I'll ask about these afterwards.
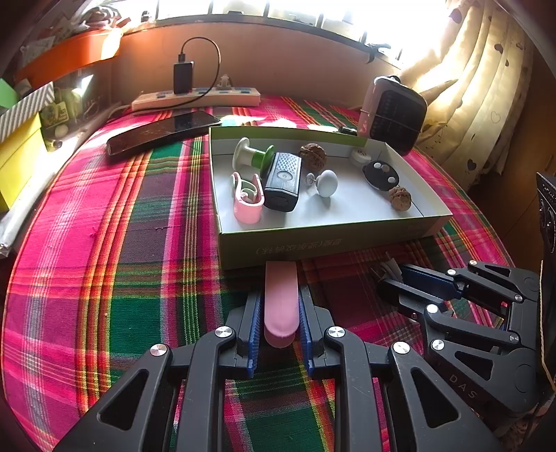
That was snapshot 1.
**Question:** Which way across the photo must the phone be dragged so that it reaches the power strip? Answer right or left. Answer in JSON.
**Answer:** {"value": "right"}

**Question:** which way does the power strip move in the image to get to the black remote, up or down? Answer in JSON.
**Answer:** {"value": "down"}

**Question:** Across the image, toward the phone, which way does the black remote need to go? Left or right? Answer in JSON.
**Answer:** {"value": "left"}

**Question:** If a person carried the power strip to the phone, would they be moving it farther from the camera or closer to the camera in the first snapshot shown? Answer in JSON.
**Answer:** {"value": "closer"}

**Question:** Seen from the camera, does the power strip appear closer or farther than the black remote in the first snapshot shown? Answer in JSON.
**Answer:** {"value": "farther"}

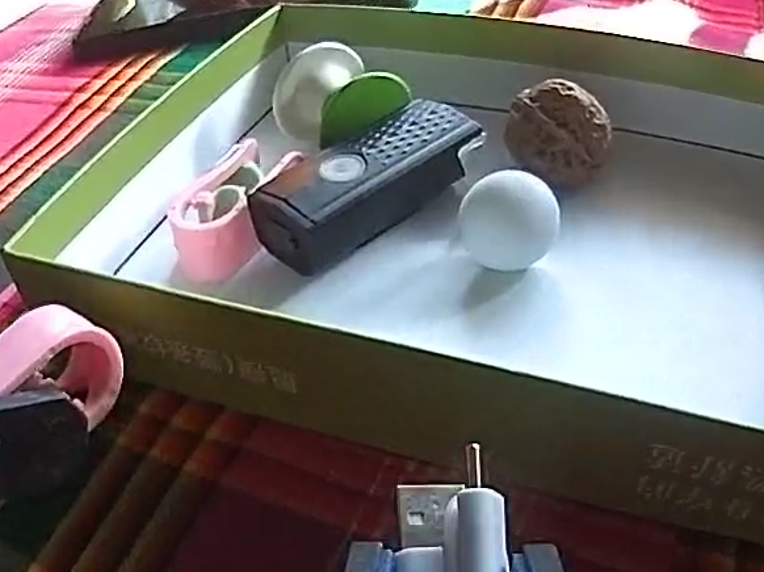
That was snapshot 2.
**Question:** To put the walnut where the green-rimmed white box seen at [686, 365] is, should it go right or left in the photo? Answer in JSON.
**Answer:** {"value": "right"}

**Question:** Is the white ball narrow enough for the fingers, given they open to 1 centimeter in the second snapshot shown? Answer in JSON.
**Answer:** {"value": false}

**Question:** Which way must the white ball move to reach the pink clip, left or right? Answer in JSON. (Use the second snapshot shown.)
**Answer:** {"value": "left"}

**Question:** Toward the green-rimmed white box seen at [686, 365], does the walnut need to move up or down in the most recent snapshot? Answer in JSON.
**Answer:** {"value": "down"}

